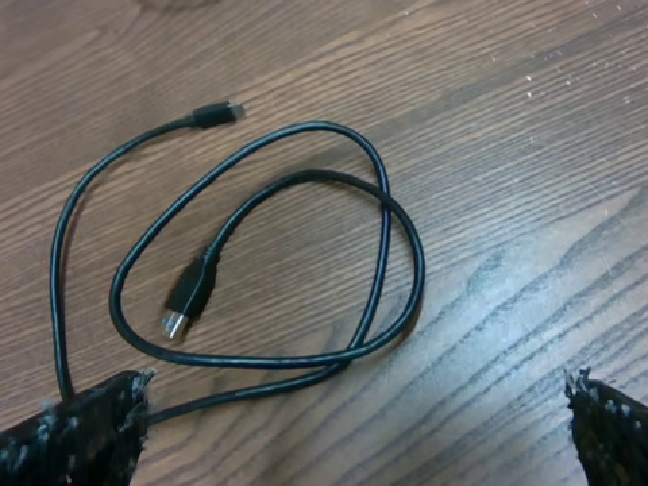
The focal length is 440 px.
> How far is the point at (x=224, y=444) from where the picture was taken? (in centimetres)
about 20.1cm
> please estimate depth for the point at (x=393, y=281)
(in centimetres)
about 20.5cm
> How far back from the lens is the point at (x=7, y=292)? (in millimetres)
about 271mm
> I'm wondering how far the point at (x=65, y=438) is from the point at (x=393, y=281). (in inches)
about 6.0in
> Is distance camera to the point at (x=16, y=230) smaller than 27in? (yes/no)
yes
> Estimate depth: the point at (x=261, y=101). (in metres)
about 0.270m
